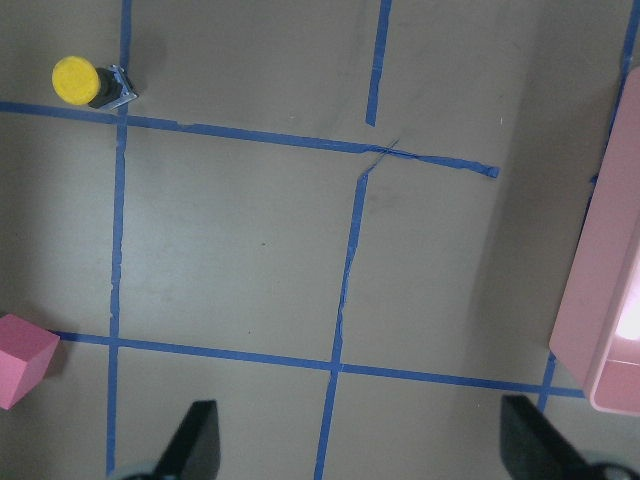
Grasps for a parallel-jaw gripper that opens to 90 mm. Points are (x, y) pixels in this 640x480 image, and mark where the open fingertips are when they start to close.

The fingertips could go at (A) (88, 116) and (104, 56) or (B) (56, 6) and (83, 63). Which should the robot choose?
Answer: A

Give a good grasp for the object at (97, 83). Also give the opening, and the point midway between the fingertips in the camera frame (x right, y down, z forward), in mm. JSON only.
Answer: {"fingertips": [[86, 118], [96, 50]], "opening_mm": 59, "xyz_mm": [-202, -136, 406]}

